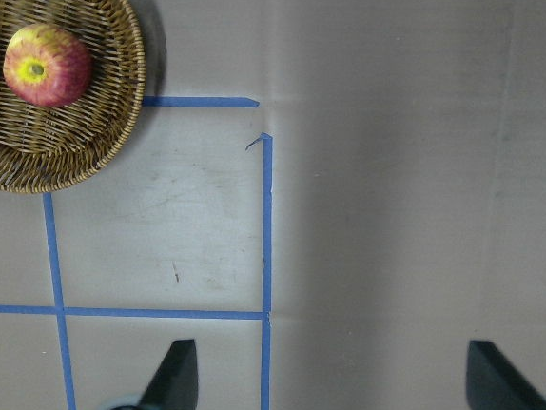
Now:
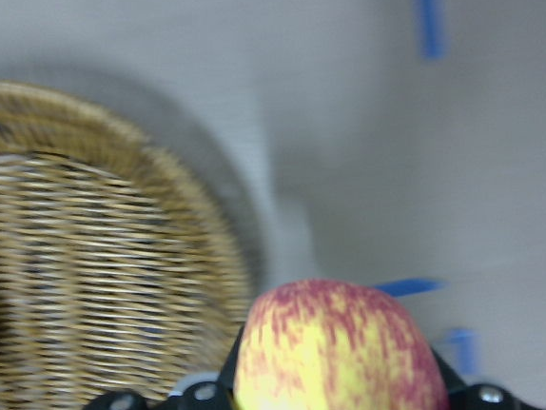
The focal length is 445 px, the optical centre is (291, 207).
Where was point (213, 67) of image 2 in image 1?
out of view
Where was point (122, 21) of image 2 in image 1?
out of view
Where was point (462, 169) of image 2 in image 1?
[242, 31]
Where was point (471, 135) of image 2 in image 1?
[250, 13]
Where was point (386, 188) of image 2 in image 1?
[199, 29]
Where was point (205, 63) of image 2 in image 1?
out of view
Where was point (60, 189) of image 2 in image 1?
out of view
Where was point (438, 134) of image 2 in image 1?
[233, 7]
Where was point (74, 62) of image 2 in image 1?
out of view
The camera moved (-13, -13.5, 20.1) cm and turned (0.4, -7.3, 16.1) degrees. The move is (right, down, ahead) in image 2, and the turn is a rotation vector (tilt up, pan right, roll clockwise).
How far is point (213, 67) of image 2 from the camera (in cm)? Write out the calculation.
Same point in image 1: out of view, so can't triangulate
Estimated depth ~ 22.9 cm
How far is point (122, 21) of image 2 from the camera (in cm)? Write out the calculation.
Same point in image 1: out of view, so can't triangulate
Estimated depth ~ 22.5 cm
